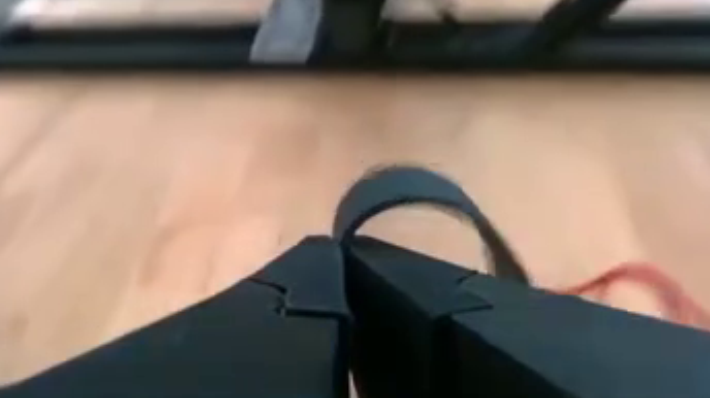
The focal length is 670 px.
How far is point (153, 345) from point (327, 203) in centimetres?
36.3

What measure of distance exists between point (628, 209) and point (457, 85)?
16.3 centimetres

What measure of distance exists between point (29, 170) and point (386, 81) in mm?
279

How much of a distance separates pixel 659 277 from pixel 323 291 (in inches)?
13.16

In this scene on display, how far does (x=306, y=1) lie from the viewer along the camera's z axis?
1.953 feet

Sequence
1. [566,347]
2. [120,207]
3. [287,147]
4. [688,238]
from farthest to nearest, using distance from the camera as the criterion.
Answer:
1. [287,147]
2. [120,207]
3. [688,238]
4. [566,347]

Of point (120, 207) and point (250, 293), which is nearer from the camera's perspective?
point (250, 293)

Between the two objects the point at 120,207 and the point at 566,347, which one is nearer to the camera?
the point at 566,347

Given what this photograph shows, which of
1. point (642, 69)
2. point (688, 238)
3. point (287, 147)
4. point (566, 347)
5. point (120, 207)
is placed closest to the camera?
point (566, 347)

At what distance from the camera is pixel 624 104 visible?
1.621ft

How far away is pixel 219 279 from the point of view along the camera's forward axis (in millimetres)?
379

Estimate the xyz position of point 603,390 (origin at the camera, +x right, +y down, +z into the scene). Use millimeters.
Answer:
(19, 14, 54)

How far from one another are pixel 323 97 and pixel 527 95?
0.495 feet

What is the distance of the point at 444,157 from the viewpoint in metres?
0.45

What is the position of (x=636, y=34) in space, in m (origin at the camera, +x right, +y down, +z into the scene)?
(0.215, -0.128, 0.536)

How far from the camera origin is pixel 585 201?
0.42m

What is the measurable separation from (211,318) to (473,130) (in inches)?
16.55

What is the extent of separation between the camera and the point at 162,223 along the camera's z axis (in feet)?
1.36

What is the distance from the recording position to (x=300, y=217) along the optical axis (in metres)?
0.41

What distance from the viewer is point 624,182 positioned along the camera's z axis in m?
0.43

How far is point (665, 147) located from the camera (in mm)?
454

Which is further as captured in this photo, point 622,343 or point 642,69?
point 642,69

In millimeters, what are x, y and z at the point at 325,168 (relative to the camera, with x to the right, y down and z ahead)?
(-21, -21, 451)
